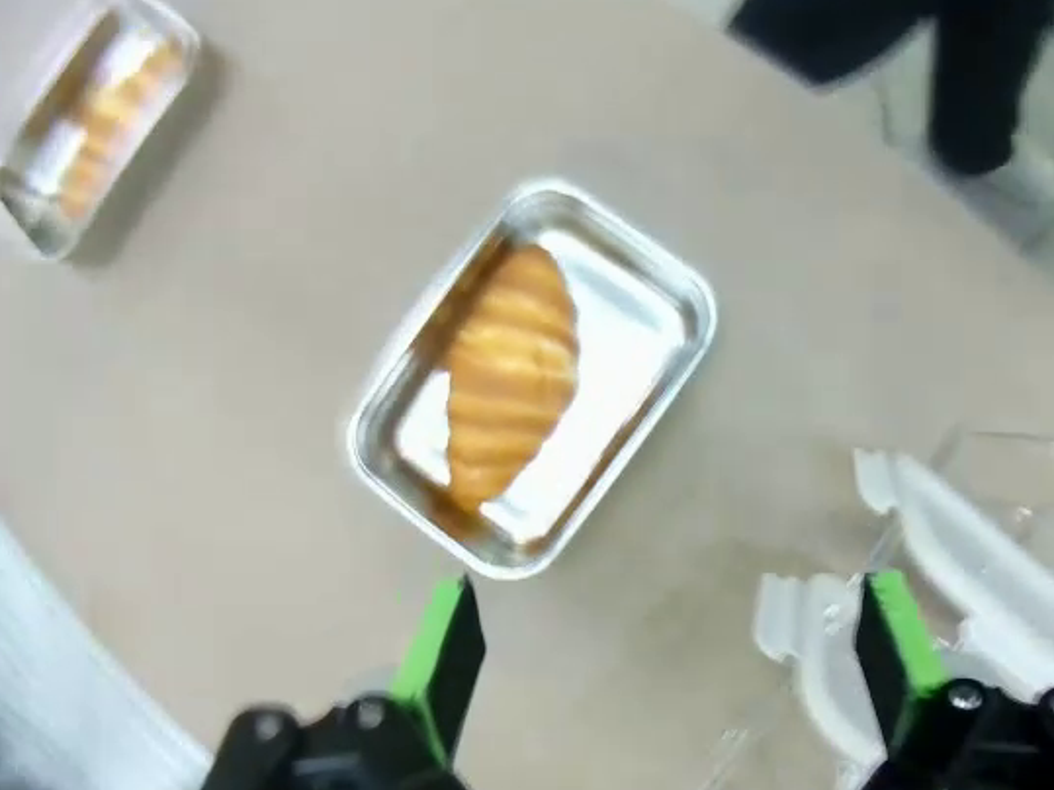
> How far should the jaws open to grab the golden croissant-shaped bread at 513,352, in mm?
65 millimetres
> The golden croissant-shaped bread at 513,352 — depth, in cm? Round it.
36 centimetres
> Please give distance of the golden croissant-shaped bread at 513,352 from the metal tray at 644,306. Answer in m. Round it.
0.09 metres
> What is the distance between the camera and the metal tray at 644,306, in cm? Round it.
40 centimetres
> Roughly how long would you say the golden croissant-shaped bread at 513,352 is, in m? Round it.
0.12 metres
